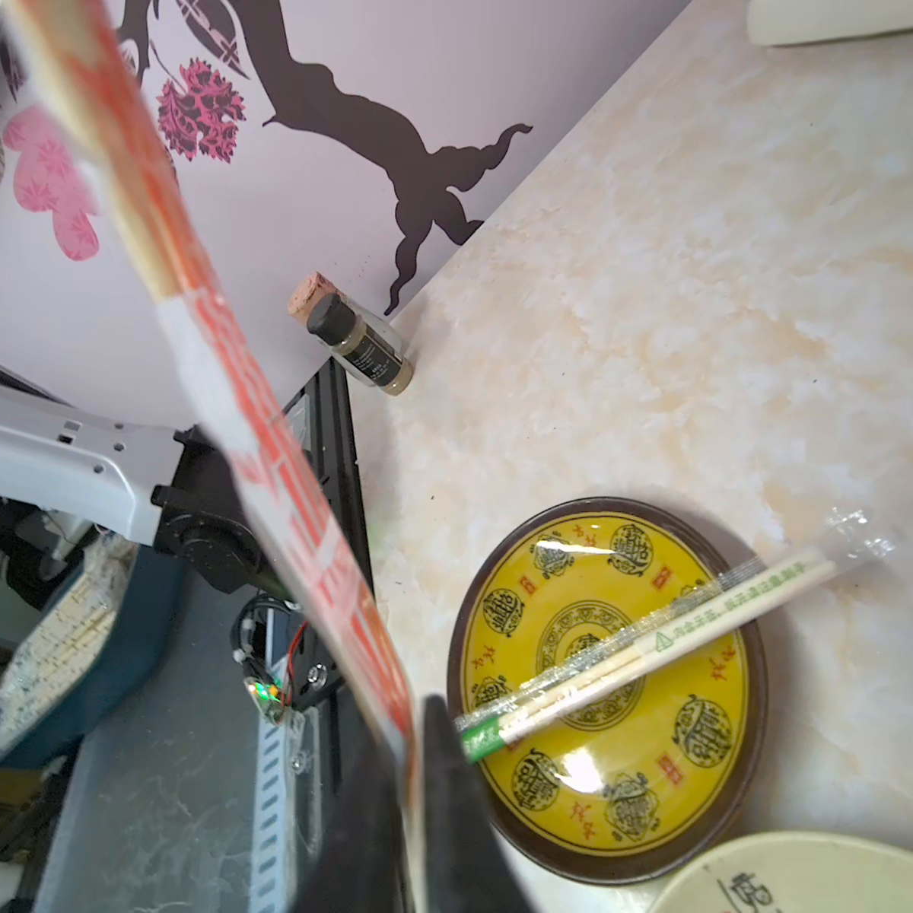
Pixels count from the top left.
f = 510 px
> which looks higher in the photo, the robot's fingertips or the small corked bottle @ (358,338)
In the photo, the small corked bottle @ (358,338) appears higher than the robot's fingertips.
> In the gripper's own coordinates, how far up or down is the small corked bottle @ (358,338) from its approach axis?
The up/down move of the end effector in its own frame that lines it up with the small corked bottle @ (358,338) is 44 mm down.
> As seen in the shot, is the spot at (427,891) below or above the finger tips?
In the shot, the spot at (427,891) is below the finger tips.
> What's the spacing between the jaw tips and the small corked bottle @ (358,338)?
The small corked bottle @ (358,338) is 398 mm away.
